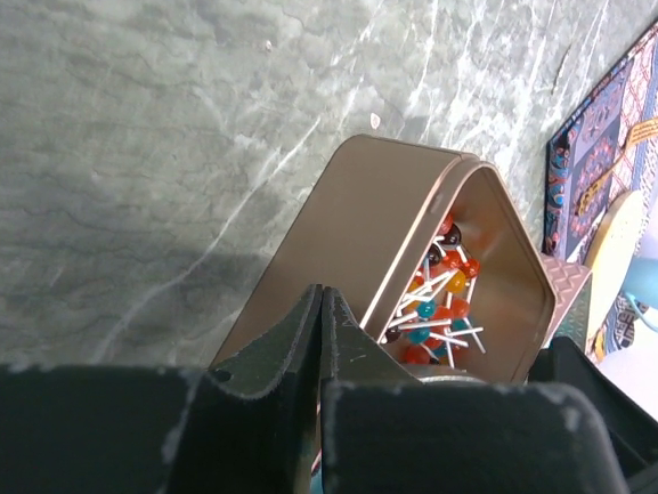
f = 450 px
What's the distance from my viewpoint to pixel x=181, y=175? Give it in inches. 5.7 in or so.
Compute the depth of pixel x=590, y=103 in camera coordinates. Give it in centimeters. 37.3 cm from the camera.
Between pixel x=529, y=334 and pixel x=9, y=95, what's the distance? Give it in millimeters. That's roughly 272 mm.
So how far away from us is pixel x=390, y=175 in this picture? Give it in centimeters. About 17.0 cm from the camera.
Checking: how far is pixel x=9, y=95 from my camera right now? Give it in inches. Estimated at 4.3 in.
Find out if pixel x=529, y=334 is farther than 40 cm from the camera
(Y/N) N
